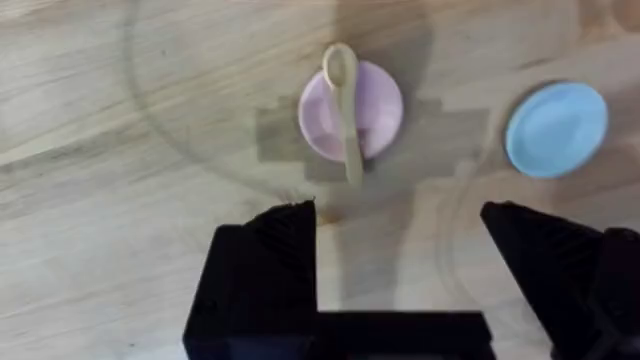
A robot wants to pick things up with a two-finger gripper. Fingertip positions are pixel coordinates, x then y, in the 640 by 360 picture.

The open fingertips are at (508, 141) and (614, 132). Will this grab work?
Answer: No

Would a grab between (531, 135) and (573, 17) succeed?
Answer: No

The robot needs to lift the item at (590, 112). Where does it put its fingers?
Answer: [[517, 176], [585, 76]]

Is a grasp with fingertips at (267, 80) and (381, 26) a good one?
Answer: No

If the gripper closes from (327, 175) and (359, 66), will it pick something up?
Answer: No

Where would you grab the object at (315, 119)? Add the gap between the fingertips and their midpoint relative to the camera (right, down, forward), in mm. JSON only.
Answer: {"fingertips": [[300, 141], [405, 89]], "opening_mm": 90, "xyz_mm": [27, -53, 284]}

